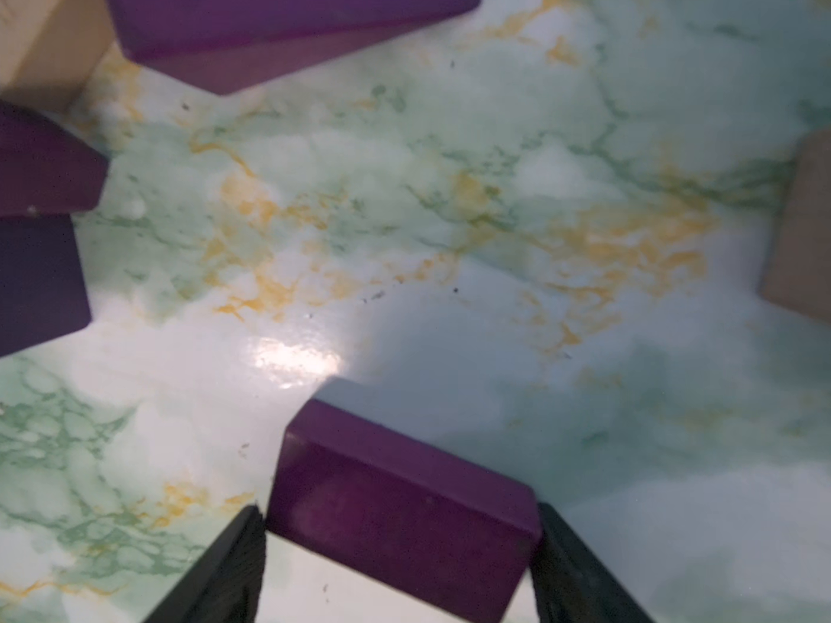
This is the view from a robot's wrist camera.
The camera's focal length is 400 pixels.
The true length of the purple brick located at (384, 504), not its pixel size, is 2 inches.
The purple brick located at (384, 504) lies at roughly 3 inches from the camera.
